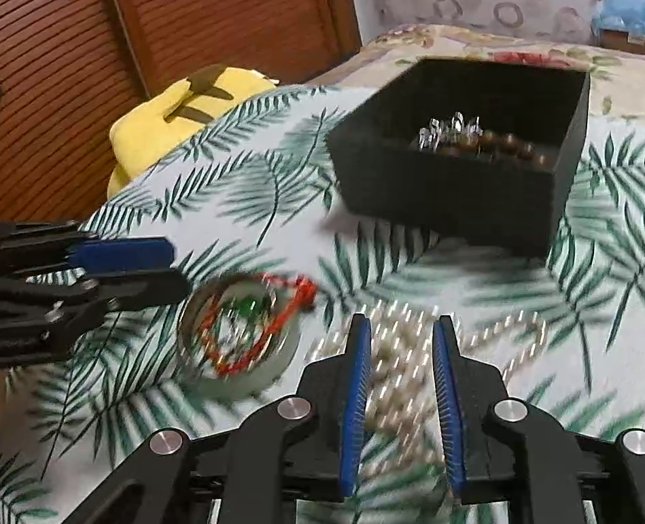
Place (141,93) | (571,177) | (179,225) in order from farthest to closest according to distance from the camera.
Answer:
(141,93) → (179,225) → (571,177)

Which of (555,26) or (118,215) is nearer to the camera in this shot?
(118,215)

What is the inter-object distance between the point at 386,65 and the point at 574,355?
3.774ft

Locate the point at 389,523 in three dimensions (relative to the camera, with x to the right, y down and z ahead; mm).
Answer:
(20, 97, 132)

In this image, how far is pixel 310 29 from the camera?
1221mm

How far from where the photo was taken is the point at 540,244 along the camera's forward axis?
0.184m

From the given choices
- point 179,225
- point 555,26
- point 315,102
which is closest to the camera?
point 179,225

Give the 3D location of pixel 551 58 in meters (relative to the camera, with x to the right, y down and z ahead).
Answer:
(0.658, -0.603, 0.994)

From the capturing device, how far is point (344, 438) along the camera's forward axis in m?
0.079

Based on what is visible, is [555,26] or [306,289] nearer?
[306,289]

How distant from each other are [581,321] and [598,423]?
50 millimetres

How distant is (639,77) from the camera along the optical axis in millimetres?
818

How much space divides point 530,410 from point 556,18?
214.1cm

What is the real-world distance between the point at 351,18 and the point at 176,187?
7.015 ft

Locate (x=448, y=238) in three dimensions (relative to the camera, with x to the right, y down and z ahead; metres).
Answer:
(0.069, -0.013, 0.223)

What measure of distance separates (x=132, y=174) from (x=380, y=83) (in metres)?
0.728

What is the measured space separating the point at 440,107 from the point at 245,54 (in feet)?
3.100

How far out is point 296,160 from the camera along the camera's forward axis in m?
0.332

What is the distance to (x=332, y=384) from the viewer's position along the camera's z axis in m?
0.095

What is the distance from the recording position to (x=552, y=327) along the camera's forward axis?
16.5cm

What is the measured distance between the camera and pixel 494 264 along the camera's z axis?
0.201m

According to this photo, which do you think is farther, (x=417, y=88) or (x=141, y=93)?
(x=141, y=93)

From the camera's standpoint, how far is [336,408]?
0.087 metres
